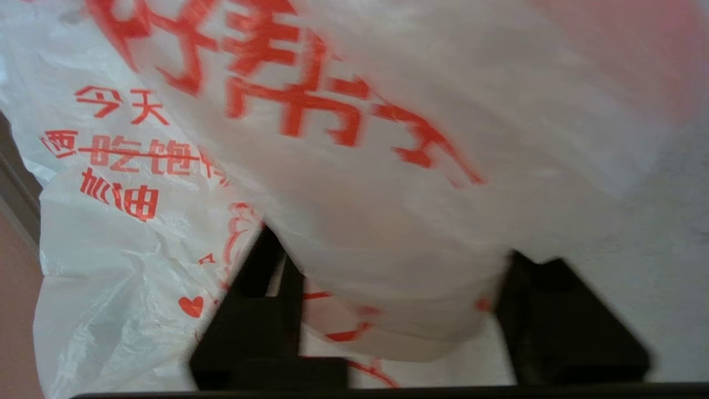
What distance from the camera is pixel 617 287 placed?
0.493ft

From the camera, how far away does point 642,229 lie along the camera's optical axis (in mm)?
139

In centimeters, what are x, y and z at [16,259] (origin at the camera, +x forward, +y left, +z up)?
(26.8, 25.2, -4.1)

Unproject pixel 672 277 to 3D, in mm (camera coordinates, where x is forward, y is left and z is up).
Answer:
(141, -128, -29)

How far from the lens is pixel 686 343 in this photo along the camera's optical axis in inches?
5.88

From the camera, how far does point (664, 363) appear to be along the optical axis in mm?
157

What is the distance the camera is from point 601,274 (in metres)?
0.15

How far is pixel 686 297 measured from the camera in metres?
0.14

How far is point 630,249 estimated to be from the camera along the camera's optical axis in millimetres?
143

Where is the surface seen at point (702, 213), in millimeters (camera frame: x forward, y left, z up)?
(129, -128, -3)

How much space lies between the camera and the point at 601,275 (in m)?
0.15

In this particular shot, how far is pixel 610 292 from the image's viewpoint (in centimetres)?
15.2
